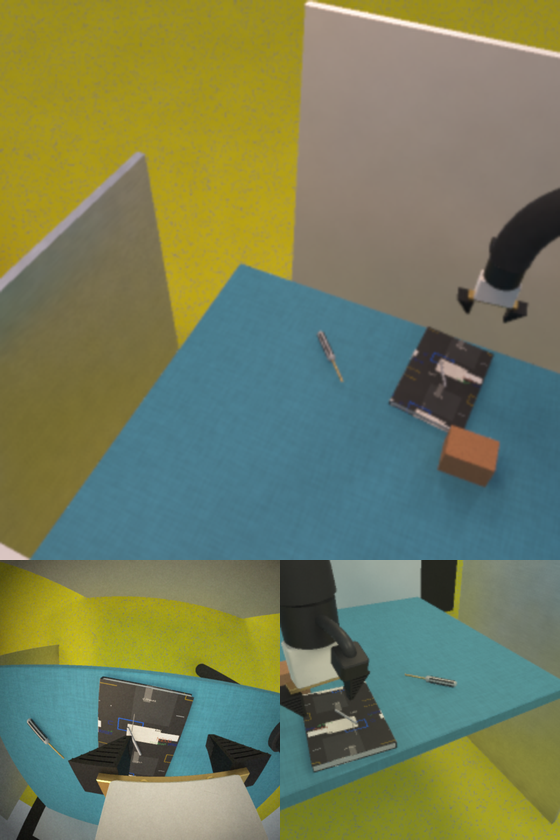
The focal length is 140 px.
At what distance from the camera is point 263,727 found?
220 mm

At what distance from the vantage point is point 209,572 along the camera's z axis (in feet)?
1.044

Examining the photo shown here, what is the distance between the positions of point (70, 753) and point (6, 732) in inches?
10.59

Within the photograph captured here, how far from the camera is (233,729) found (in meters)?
0.229

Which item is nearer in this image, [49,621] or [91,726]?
[91,726]

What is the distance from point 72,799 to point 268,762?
25.87 inches

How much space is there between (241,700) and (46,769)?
52.9cm

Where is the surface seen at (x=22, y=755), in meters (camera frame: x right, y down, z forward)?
(-0.396, 0.177, 0.347)

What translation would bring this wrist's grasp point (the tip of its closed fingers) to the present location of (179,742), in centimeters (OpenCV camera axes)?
(4.8, 4.5, 13.9)

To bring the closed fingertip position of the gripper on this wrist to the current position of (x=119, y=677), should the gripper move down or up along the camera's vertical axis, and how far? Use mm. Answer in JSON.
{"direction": "up", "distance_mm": 67}

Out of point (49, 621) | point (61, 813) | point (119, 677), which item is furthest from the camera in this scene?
point (49, 621)

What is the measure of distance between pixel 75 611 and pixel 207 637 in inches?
37.00

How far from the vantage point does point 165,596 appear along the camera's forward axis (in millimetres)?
704

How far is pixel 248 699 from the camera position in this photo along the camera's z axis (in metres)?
0.203

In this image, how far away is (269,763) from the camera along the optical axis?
0.859ft

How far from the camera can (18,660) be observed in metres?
0.586

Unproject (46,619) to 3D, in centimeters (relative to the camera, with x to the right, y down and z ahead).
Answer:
(-77.1, -62.6, 87.1)

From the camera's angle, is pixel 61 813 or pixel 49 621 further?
pixel 49 621

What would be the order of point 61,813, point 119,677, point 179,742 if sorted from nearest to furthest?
point 119,677, point 179,742, point 61,813

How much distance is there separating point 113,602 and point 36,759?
3.098ft

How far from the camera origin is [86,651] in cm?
94.7

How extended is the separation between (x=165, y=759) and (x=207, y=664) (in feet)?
2.746

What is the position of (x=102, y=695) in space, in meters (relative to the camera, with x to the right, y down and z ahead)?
(-0.056, -0.007, 0.213)

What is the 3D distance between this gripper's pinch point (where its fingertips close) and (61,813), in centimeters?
83.2

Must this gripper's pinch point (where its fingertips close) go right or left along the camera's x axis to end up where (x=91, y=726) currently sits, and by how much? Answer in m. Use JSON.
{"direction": "left", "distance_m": 0.116}

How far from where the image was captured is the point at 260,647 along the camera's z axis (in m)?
0.768

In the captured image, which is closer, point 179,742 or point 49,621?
point 179,742
